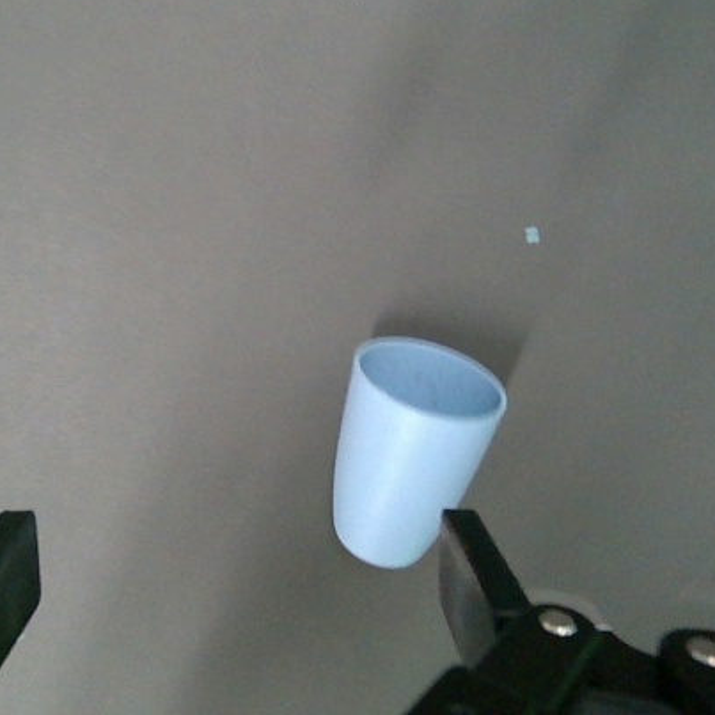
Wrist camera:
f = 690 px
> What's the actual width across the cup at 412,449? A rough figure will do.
67 mm.
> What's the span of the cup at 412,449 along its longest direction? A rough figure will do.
120 mm.
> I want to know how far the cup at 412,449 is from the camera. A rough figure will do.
312 mm.
